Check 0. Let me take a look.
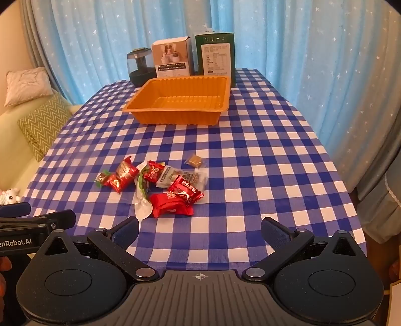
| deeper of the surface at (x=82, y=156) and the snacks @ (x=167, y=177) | the surface at (x=82, y=156) |
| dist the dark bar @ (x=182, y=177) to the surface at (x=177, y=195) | 4.0 centimetres |
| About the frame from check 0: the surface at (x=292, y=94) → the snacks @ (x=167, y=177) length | 87.5 centimetres |
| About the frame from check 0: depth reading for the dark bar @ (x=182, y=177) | 33.2 centimetres |
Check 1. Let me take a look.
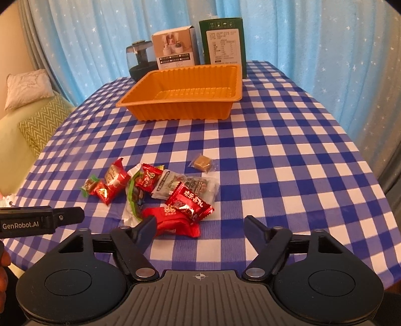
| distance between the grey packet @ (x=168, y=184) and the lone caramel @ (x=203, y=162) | 6.6 centimetres |
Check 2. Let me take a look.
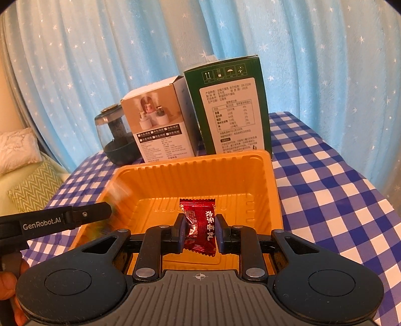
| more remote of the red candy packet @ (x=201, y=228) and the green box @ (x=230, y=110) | the green box |
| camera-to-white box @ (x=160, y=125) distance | 40.9 centimetres |
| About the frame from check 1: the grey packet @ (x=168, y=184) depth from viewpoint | 25.6 centimetres |
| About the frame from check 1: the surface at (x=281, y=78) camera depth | 51.0 centimetres |
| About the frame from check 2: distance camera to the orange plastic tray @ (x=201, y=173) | 30.1 centimetres |
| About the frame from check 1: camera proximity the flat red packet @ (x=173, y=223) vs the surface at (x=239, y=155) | the flat red packet @ (x=173, y=223) |
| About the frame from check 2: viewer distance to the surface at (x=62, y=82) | 70.1 centimetres |
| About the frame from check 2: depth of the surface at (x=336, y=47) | 37.2 centimetres |
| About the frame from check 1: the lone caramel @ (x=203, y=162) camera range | 28.9 centimetres |
